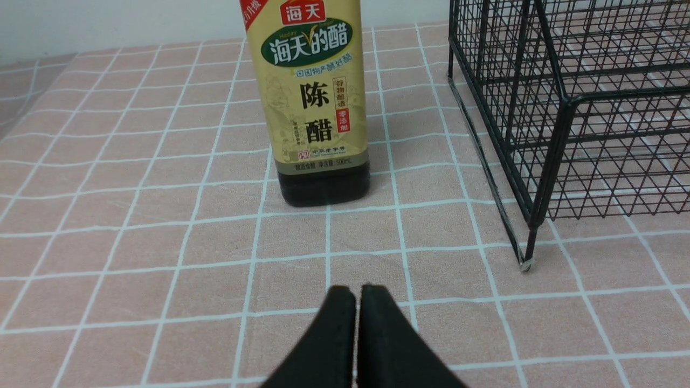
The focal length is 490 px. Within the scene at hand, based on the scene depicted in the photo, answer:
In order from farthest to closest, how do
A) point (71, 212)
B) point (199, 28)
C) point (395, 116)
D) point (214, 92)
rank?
1. point (199, 28)
2. point (214, 92)
3. point (395, 116)
4. point (71, 212)

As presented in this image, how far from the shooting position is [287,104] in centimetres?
29.2

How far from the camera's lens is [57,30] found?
545 mm

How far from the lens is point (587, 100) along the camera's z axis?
0.208 metres

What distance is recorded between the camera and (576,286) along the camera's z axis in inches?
11.04

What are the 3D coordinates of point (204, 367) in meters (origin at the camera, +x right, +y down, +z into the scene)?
(-0.076, 0.090, 0.261)

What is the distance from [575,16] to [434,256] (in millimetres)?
383

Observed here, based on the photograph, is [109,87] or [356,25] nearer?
[356,25]

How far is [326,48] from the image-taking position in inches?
10.63

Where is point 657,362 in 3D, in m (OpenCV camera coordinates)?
(0.155, 0.081, 0.244)

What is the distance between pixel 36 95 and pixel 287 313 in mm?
397

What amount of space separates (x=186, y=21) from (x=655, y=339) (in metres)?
0.524

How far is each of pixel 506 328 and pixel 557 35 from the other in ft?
1.158

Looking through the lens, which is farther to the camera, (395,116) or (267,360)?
(395,116)

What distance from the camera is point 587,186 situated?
1.112 feet

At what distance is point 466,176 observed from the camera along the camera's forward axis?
35.9cm

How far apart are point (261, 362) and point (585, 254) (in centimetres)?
20.1

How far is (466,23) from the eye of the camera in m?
0.398

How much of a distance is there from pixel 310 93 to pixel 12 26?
0.447m

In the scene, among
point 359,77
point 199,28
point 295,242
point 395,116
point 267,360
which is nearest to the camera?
point 267,360

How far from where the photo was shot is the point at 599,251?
298 mm

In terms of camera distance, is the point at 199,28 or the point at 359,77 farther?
the point at 199,28

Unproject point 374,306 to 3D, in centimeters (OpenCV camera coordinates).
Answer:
(0.6, 2.2, 10.1)
